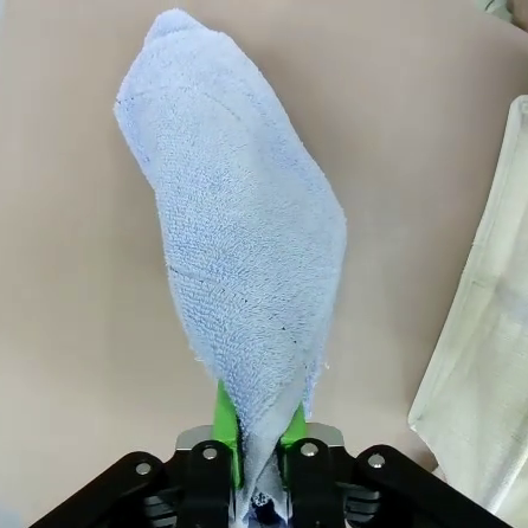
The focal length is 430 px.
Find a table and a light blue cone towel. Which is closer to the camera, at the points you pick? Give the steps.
Table: at (47, 355), depth: about 33.2 cm
Light blue cone towel: at (237, 236), depth: about 15.5 cm
Comparison: 15.5 < 33.2
Answer: light blue cone towel
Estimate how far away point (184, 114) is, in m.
0.178
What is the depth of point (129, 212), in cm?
28.7
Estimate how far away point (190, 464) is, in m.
0.104
